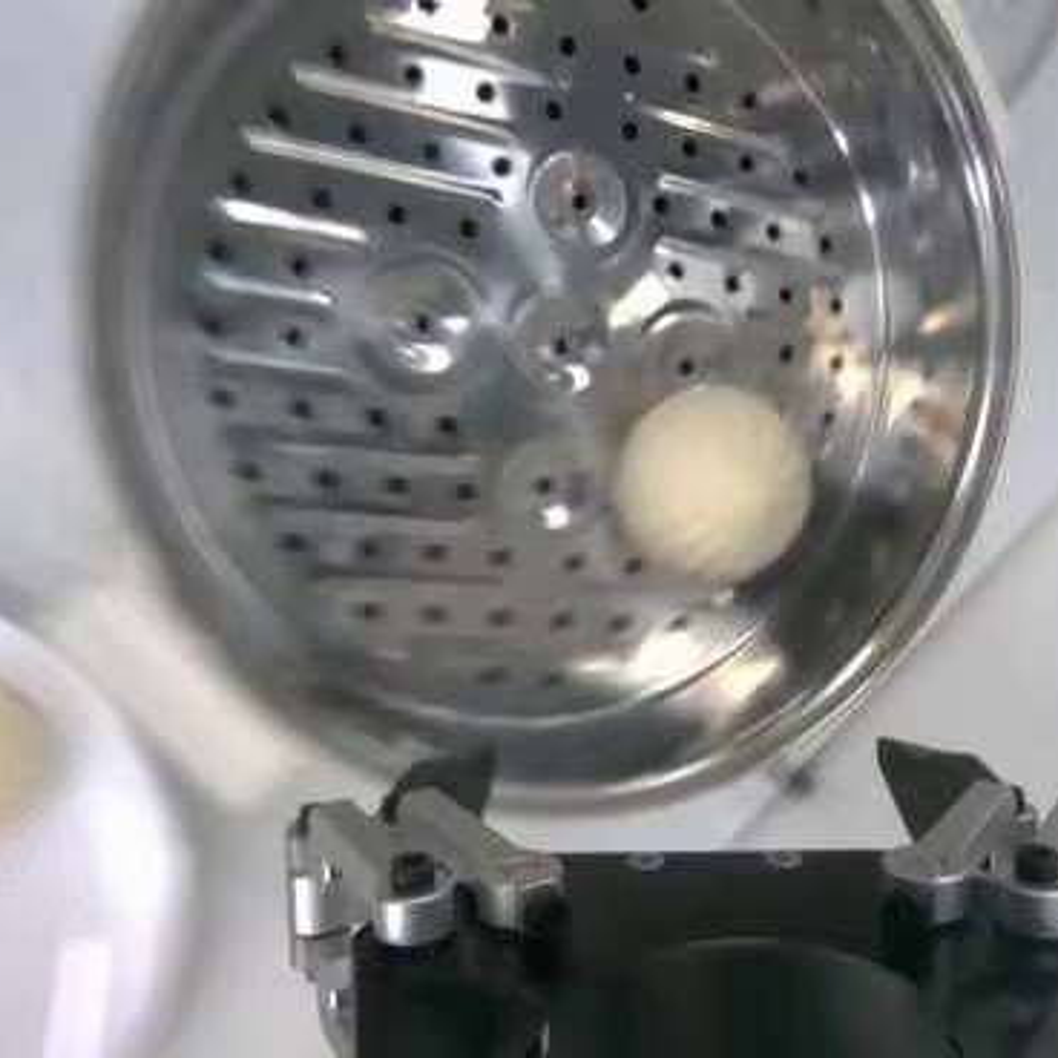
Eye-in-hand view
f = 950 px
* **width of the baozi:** 7 centimeters
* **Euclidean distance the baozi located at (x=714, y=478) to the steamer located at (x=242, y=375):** 16 centimeters
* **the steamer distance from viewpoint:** 31 centimeters
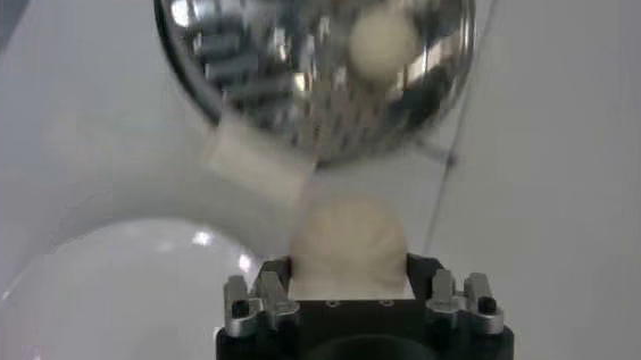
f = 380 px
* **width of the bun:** 7 centimeters
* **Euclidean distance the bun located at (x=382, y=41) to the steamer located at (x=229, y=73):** 15 centimeters
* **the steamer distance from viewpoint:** 34 centimeters
